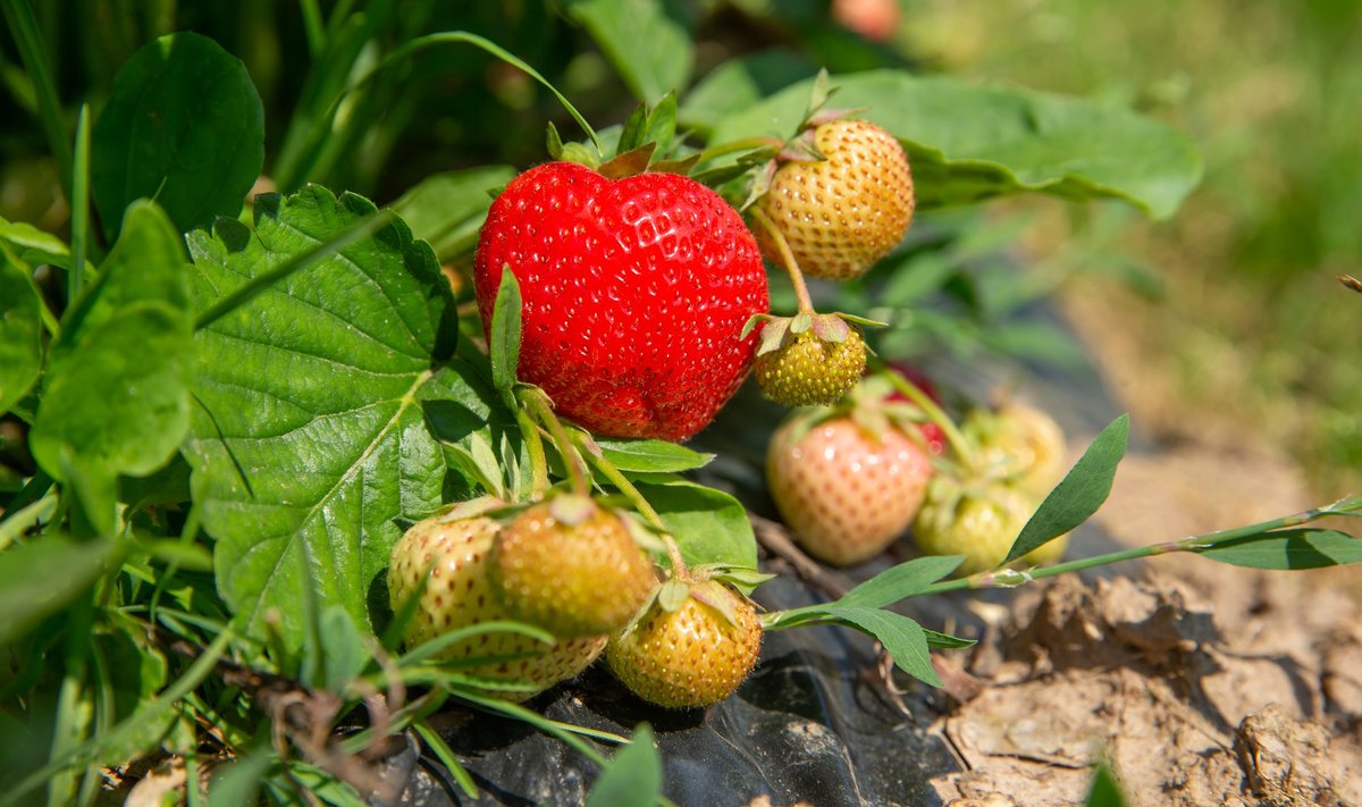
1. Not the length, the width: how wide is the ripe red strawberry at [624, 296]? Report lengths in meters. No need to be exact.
0.04 m
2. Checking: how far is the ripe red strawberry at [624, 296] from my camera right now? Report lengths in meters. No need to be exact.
0.24 m
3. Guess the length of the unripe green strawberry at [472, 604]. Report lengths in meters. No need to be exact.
0.03 m
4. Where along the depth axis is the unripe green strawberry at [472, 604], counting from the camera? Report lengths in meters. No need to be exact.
0.22 m
